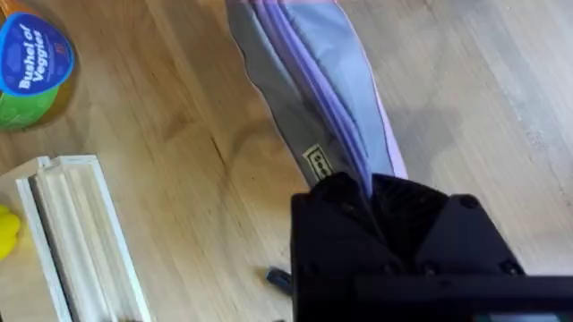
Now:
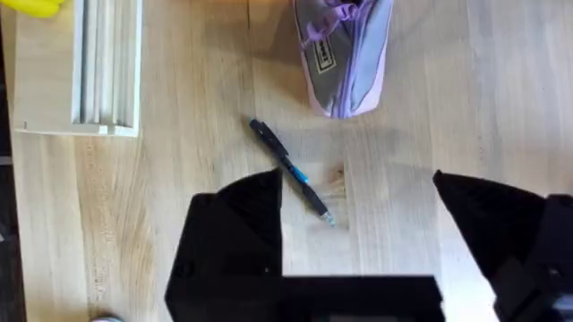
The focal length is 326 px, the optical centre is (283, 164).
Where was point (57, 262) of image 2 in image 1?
out of view
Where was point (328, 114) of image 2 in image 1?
hidden
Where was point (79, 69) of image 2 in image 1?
[59, 295]
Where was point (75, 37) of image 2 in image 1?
[43, 262]
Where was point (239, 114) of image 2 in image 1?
[251, 266]
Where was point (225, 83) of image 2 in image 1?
[222, 236]
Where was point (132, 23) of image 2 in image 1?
[102, 207]
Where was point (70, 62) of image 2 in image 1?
[47, 291]
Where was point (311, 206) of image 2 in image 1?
out of view
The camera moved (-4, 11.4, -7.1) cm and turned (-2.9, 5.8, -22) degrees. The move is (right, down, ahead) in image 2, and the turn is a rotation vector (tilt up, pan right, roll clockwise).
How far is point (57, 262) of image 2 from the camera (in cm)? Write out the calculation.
Same point in image 1: out of view, so can't triangulate
Depth by eye ≈ 40.5 cm
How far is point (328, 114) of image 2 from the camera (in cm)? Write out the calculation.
Same point in image 1: hidden, so can't triangulate
Depth by eye ≈ 33.8 cm
